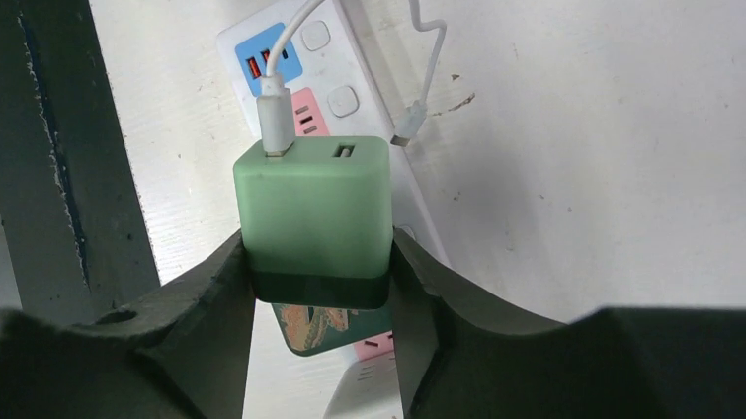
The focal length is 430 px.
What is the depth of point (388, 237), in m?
0.118
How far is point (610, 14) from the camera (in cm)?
23.2
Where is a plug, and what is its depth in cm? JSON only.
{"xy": [313, 194], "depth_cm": 11.0}
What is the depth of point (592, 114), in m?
0.236
